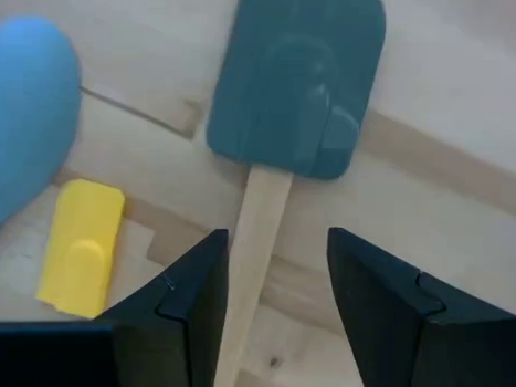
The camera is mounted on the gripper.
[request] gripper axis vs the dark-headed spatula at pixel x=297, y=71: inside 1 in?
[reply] No
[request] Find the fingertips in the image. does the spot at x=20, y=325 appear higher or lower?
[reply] Lower
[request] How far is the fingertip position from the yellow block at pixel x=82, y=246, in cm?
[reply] ~9.6 cm
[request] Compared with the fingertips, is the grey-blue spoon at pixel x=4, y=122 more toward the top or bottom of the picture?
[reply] Top
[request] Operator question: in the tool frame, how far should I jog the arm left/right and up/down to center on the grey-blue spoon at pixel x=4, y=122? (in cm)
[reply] Left: 11.6 cm, then up: 2.8 cm
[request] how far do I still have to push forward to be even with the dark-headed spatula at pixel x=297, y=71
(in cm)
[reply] ~5.4 cm
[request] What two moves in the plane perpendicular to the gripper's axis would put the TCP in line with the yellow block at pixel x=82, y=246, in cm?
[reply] Left: 8.4 cm, then down: 2.3 cm
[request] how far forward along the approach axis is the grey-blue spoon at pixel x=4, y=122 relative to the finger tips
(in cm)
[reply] ~5.6 cm
